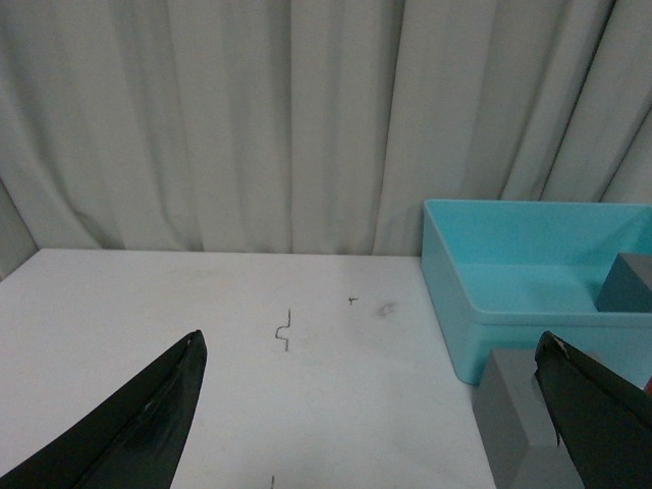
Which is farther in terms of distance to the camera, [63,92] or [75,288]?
[75,288]

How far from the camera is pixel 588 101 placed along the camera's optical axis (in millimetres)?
474

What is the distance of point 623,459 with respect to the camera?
0.245ft

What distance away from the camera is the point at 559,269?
23.15 inches

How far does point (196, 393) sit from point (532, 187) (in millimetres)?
557

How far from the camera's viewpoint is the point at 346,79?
0.461m

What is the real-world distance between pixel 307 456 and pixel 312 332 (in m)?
0.152

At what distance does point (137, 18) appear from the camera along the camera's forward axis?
0.434 meters

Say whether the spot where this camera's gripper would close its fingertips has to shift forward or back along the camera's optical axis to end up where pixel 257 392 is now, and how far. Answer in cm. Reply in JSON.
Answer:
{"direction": "forward", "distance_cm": 29.7}

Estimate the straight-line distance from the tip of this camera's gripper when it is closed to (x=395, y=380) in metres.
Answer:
0.338

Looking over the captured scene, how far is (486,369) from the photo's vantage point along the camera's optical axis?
13.78 inches

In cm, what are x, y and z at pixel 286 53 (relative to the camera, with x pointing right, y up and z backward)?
(-4.4, 22.2, -45.7)

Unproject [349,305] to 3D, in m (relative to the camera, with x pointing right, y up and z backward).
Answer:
(0.030, -0.069, -0.515)

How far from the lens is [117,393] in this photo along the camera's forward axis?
7.6 cm

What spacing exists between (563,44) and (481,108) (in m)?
0.102

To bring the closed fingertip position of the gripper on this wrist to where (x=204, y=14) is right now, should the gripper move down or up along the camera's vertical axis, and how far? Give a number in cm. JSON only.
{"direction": "up", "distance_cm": 26.6}

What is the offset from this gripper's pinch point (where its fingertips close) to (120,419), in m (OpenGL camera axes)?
(-0.044, -0.008, 0.032)

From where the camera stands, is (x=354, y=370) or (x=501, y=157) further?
(x=501, y=157)

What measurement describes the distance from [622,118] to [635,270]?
186mm

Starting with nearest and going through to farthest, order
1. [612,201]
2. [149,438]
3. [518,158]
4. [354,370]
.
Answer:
[149,438] < [354,370] < [518,158] < [612,201]

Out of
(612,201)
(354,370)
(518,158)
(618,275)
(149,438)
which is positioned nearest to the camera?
(149,438)

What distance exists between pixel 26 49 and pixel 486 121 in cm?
54.1

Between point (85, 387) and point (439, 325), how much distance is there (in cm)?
38.8

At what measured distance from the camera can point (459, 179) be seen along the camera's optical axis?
0.533 metres

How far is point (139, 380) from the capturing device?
0.079 m

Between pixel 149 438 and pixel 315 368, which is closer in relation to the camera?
pixel 149 438

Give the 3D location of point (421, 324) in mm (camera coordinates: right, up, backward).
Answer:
(114, -88, -485)
